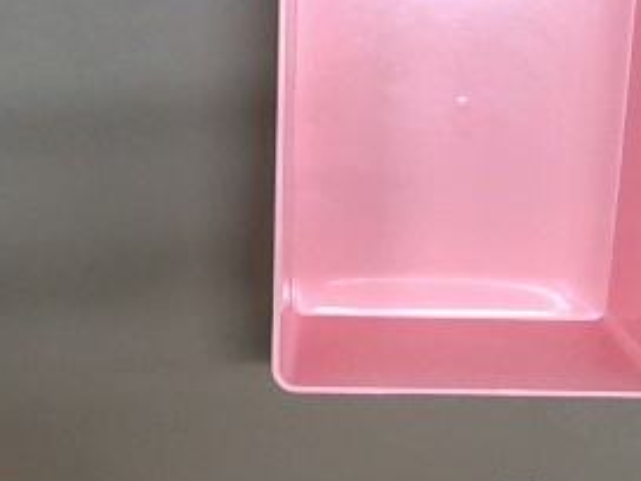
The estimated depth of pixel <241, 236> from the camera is 622 millimetres.
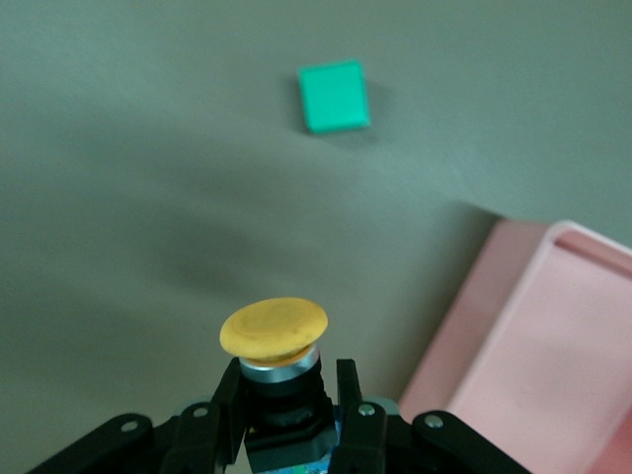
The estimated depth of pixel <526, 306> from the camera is 384 millimetres.
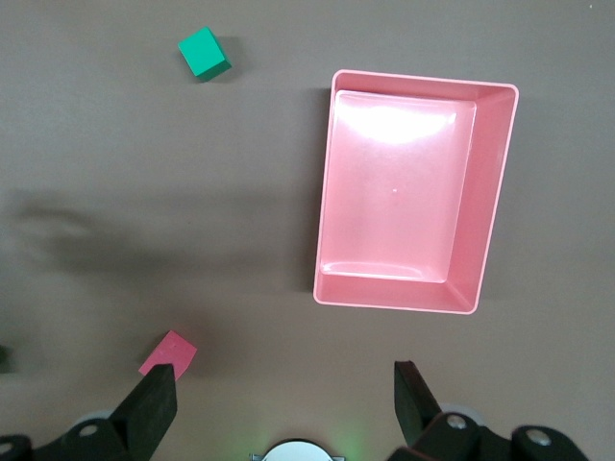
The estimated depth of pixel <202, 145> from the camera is 586 millimetres.
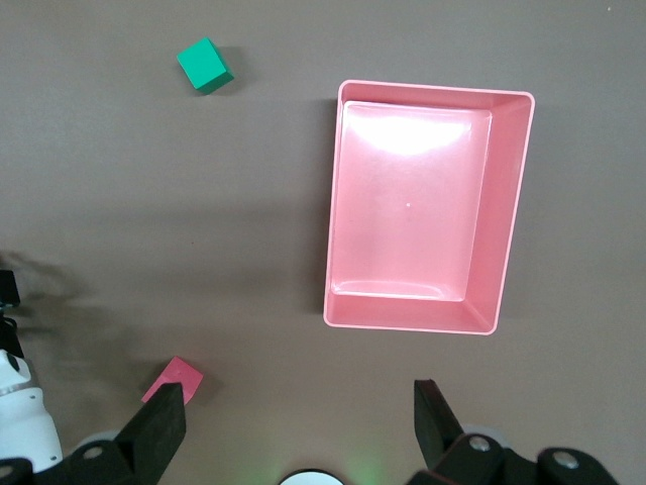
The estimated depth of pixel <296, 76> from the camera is 557 millimetres.
